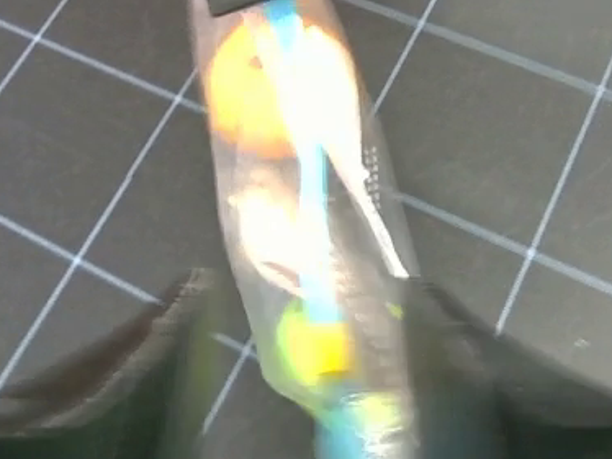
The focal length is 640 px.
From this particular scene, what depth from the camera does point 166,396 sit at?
0.098m

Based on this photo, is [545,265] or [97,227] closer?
[545,265]

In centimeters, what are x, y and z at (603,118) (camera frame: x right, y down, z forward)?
(16.2, -6.1, 34.2)

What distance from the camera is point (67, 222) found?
36.1cm

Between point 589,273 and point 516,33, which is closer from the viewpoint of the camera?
point 589,273

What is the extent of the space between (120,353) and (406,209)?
255mm

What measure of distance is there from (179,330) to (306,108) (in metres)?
0.105

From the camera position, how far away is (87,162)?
1.218ft

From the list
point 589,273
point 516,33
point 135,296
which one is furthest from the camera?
point 516,33

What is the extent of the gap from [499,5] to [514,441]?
35.5 cm

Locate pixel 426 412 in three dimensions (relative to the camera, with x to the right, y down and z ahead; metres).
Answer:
(0.022, 0.033, 0.115)

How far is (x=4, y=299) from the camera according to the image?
0.351m

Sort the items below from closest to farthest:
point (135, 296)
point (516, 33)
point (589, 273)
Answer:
point (589, 273)
point (135, 296)
point (516, 33)

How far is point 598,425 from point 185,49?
375 mm

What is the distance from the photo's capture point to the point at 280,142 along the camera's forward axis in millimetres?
205

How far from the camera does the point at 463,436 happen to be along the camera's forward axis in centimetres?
8.7

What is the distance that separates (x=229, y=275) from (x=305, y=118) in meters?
0.158

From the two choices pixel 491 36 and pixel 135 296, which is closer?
pixel 135 296

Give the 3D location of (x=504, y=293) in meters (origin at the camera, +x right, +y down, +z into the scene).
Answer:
(0.099, 0.032, 0.319)

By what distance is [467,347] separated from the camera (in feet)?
0.318

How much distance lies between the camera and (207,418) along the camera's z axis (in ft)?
1.039

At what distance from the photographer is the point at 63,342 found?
1.112 feet

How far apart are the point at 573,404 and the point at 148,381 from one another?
0.054 meters
